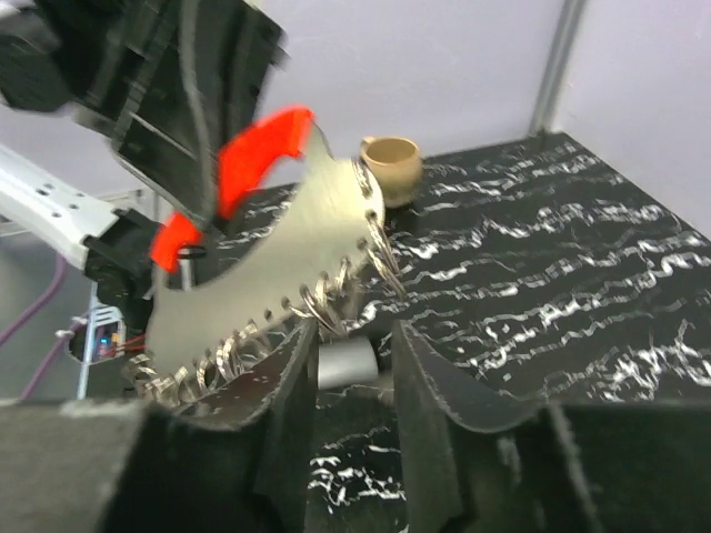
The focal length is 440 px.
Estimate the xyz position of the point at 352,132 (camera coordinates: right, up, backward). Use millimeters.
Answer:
(-13, 256, -802)

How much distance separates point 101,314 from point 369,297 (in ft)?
1.15

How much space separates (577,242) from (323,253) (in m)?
0.60

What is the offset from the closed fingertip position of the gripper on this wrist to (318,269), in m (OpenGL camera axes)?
(-0.012, 0.020, 0.000)

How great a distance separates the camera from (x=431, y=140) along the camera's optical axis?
869mm

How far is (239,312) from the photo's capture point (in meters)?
0.17

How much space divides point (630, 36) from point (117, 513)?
88.5 centimetres

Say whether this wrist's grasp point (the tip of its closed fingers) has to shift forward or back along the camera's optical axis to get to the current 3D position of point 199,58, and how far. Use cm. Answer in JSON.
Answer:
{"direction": "forward", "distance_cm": 4.8}

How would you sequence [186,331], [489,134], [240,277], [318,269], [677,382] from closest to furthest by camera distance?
[318,269], [240,277], [186,331], [677,382], [489,134]

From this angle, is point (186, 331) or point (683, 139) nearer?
point (186, 331)

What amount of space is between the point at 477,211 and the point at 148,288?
49.0 centimetres

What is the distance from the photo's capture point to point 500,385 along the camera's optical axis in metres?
0.09

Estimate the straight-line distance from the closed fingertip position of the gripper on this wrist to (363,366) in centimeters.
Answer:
35.0

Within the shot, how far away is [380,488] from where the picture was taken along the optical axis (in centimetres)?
40.8

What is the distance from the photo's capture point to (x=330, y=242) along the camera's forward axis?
0.482 feet

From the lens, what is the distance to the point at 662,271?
23.56 inches

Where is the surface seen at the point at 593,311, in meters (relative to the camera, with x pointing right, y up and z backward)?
(0.298, -0.051, -0.551)

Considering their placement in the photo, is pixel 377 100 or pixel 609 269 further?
pixel 377 100

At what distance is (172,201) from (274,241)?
0.07m

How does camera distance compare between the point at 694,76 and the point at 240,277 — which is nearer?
the point at 240,277

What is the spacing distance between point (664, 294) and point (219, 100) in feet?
1.99

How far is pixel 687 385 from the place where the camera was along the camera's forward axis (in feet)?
1.56

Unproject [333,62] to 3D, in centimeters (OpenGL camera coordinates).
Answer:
(-4.2, 33.9, -70.3)

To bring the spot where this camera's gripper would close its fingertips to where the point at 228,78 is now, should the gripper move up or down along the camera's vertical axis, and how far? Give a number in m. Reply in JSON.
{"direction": "up", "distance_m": 0.117}

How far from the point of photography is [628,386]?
0.48m

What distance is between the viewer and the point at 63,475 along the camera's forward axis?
0.04 m

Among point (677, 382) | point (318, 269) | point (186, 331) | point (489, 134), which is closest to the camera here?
point (318, 269)
